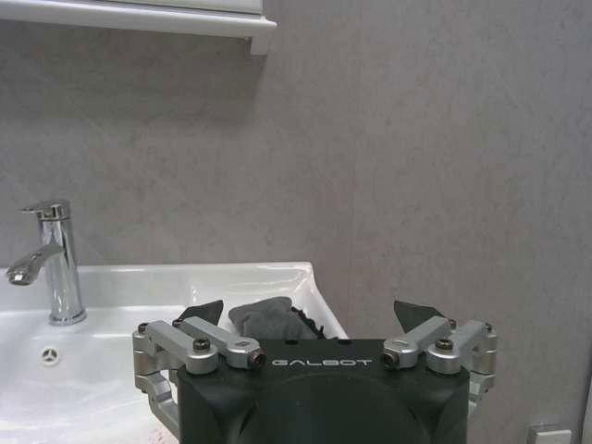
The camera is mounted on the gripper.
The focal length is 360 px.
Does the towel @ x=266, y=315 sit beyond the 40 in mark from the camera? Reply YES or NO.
NO

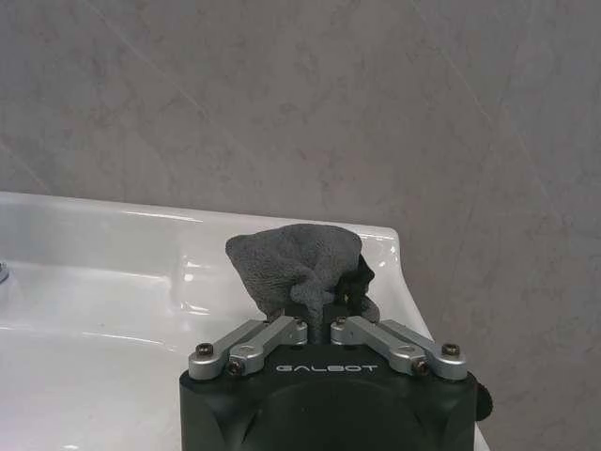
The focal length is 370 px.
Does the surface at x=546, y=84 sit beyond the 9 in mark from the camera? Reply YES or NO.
YES

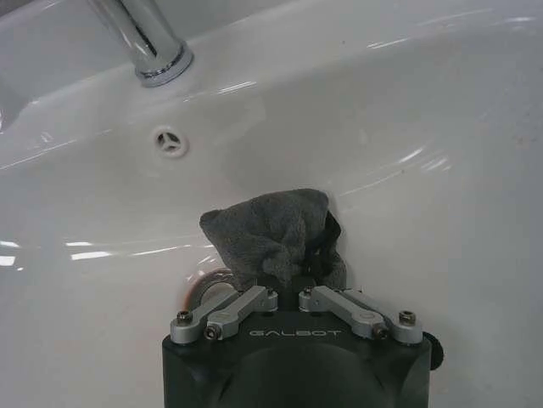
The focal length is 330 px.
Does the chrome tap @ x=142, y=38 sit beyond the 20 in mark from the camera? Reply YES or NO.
NO

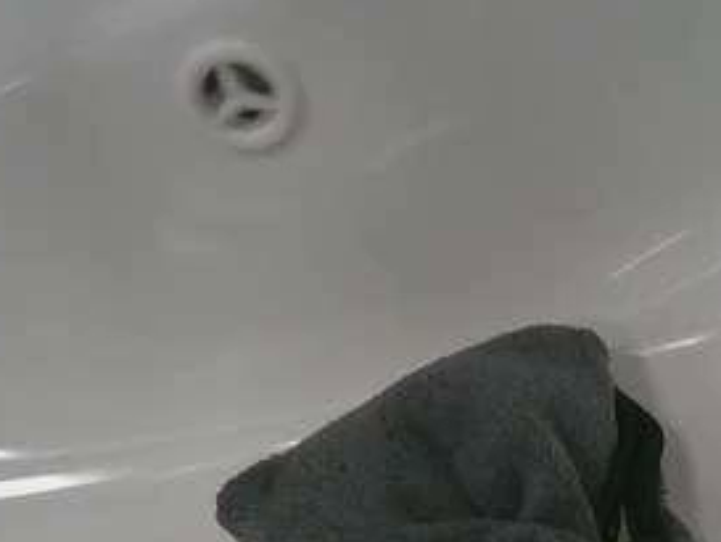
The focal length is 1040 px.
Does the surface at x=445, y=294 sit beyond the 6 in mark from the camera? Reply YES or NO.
YES

